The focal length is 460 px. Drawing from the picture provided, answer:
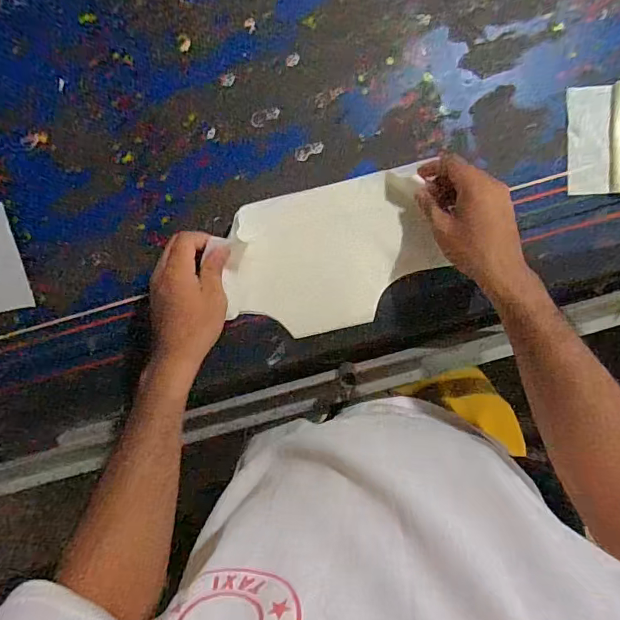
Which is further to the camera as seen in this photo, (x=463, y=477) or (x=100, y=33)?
(x=100, y=33)

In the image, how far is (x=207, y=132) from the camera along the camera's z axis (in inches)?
20.93

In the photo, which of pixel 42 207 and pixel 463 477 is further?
pixel 42 207

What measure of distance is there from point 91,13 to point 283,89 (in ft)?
0.761

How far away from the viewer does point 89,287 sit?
55.3 cm

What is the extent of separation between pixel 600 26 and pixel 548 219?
211mm

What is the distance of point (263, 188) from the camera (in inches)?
21.17

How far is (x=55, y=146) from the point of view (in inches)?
20.99

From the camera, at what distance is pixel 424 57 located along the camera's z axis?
0.517m

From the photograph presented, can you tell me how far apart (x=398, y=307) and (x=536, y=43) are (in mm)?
330

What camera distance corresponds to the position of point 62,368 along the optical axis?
56.8 centimetres

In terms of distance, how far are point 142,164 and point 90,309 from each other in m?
0.185

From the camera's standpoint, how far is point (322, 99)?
523 millimetres

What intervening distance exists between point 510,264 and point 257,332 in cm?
28.5

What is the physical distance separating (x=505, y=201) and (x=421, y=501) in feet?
0.931

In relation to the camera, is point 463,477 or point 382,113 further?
point 382,113

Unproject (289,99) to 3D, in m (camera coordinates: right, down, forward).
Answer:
(-0.023, -0.241, 0.524)

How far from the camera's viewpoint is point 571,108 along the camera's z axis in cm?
51.4

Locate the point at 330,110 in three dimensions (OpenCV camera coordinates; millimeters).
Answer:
(23, -228, 525)

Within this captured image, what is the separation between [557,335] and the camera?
402 millimetres

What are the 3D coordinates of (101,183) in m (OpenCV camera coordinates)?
(-0.247, -0.150, 0.541)
